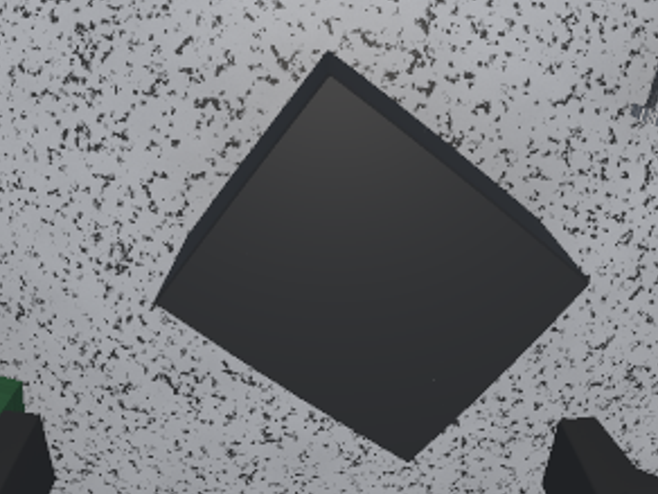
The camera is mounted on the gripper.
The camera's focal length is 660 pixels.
From the camera's viewpoint, is the bolt located at 656,86 closer in than the spot at pixel 224,251? (Y/N)
Answer: N
From the camera's viewpoint, is the box located at 368,265 closer in than the spot at pixel 598,186? (Y/N)
Answer: Y
From the camera's viewpoint, is the spot at pixel 438,57 closer in than the spot at pixel 449,472? (Y/N)
Answer: Y
From the camera's viewpoint, is the spot at pixel 203,483 closer in than the spot at pixel 336,154? (Y/N)
Answer: N
How far does the spot at pixel 34,332 lie from the point of view of this shot? Give it in centimeters.
Answer: 24 cm
